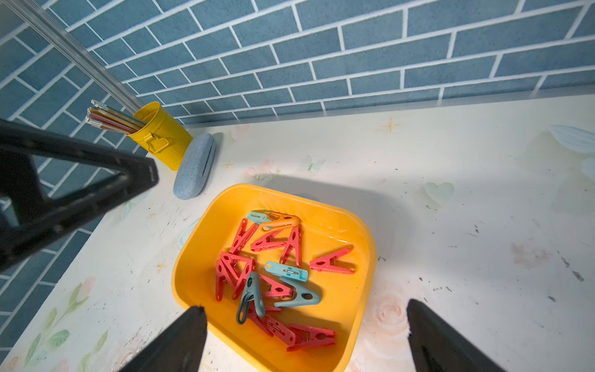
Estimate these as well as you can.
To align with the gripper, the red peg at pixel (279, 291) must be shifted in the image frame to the right.
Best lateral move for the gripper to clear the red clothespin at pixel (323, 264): left.
